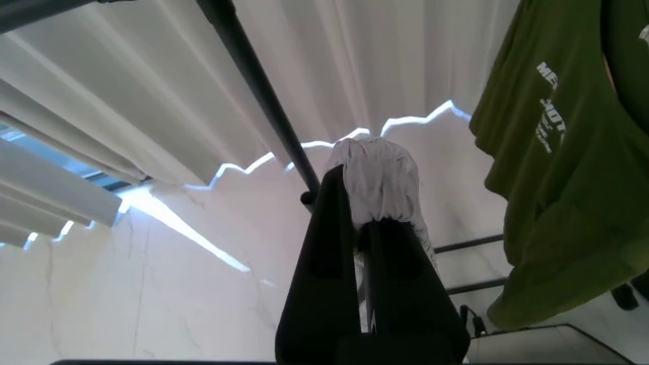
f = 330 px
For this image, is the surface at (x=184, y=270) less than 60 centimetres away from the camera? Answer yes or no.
No.

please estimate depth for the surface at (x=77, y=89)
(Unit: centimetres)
102.2 centimetres.

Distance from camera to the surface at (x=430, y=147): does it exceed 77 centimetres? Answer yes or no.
Yes.

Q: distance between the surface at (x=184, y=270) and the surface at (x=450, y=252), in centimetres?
106.3 centimetres.

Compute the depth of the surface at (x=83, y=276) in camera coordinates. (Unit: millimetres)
1489 millimetres.

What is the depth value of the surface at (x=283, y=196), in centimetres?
142.7 centimetres.

